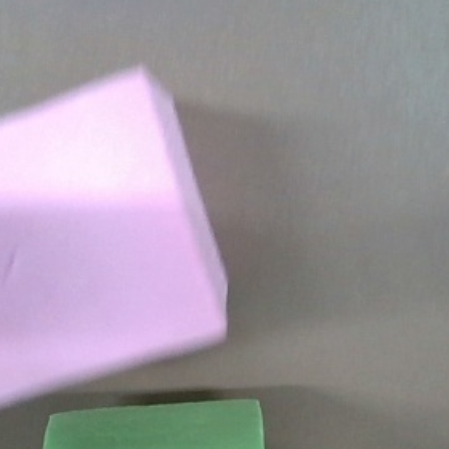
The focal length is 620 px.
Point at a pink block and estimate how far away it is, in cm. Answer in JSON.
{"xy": [52, 220], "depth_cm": 12.7}
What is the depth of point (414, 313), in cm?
19.2
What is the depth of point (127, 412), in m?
0.174
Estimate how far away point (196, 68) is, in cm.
18.1
